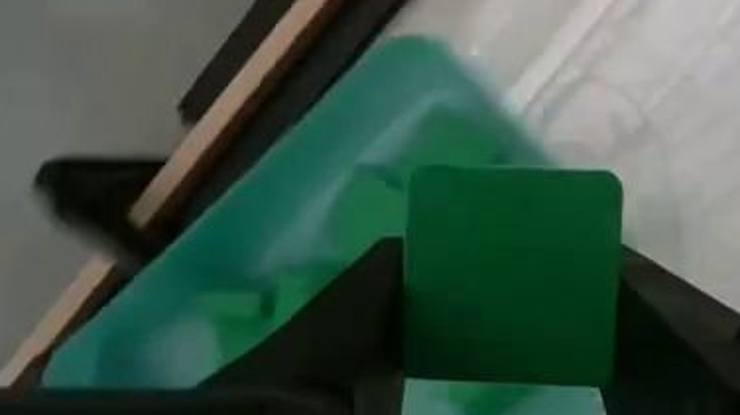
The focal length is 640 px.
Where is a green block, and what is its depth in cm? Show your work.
Location: (514, 276)
Opposite edges: (509, 384), (515, 168)
Span in pixels = √((515 − 509)² + (384 − 168)²) = 216 px
Actual span ≈ 2.7 cm
Depth = focal length × actual span ÷ span in pixels = 640 × 2.7 ÷ 216 = 8.0 cm
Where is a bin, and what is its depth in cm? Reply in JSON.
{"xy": [282, 297], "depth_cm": 24.8}
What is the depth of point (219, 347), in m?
0.263
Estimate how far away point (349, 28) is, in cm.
25.6
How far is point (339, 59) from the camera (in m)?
0.257
